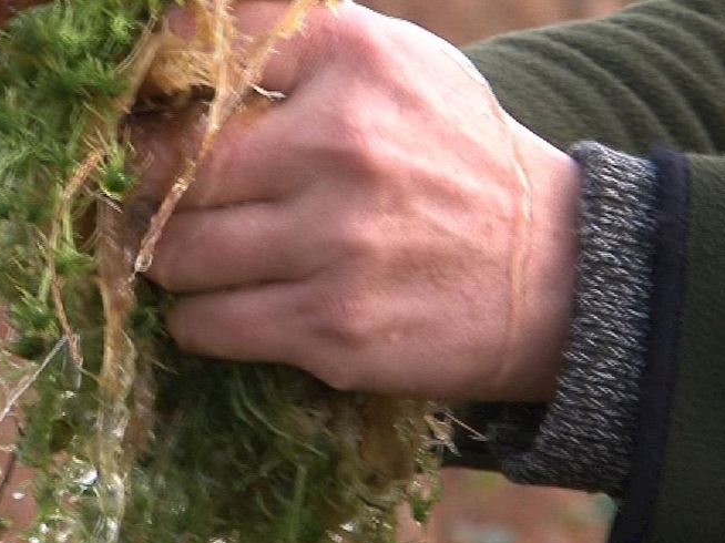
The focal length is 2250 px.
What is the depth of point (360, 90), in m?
0.544
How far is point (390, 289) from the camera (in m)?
0.543
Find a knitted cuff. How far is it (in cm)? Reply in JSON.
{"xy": [600, 334], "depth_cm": 54.8}
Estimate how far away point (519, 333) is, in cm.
55.5
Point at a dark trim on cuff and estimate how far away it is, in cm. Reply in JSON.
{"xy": [655, 358], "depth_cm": 54.7}
